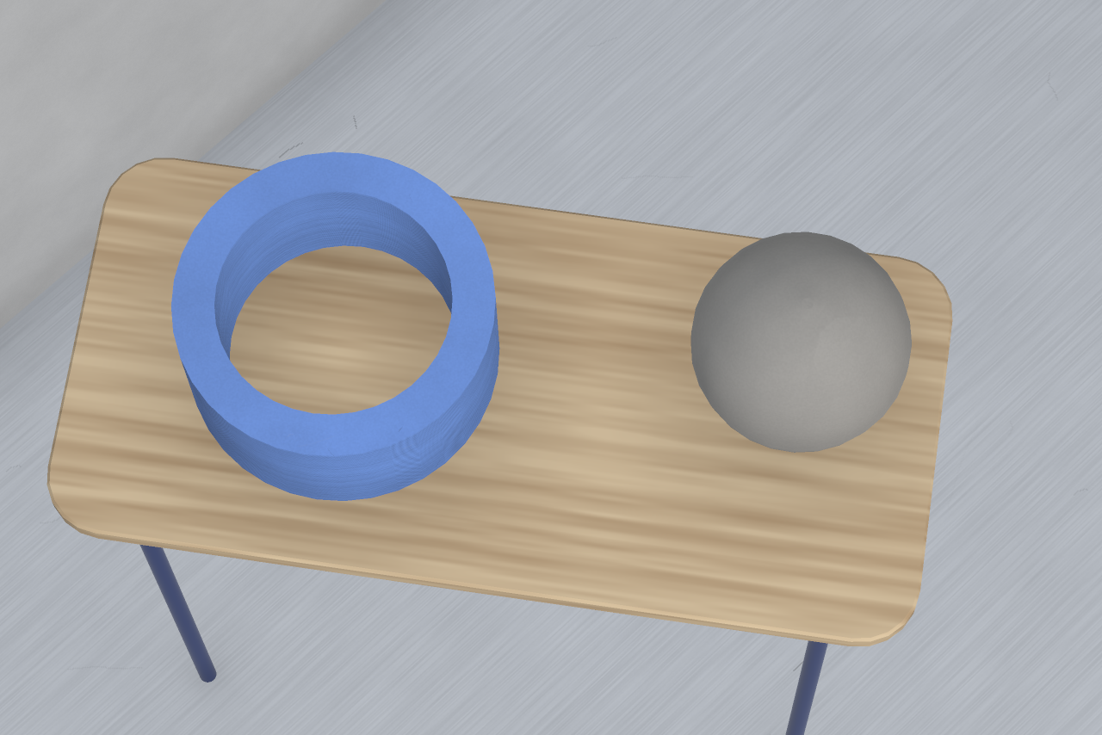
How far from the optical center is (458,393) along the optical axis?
3.444 feet

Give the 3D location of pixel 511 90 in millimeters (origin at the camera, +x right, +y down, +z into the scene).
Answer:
(-16, -116, 1395)

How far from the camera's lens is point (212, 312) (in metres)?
1.060

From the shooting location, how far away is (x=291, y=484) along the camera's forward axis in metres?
1.079

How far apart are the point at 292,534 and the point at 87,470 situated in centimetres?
7.2

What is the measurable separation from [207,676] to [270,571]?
5.2cm

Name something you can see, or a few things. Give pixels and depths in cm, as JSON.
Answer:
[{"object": "ball", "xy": [801, 342], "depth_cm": 103.2}]

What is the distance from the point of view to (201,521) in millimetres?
1087

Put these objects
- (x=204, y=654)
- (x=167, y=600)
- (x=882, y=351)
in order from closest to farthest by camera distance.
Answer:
(x=882, y=351), (x=167, y=600), (x=204, y=654)

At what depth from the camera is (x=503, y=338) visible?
43.57 inches

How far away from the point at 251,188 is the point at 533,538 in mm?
146

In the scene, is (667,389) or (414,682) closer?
(667,389)

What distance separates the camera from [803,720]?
4.019ft

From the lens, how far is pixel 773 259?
1.046 m

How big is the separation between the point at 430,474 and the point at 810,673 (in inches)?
6.39

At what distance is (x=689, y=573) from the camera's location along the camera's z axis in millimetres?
1079

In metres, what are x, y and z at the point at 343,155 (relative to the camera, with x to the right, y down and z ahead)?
(-0.067, -0.069, 1.077)

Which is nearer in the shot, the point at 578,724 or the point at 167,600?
the point at 167,600
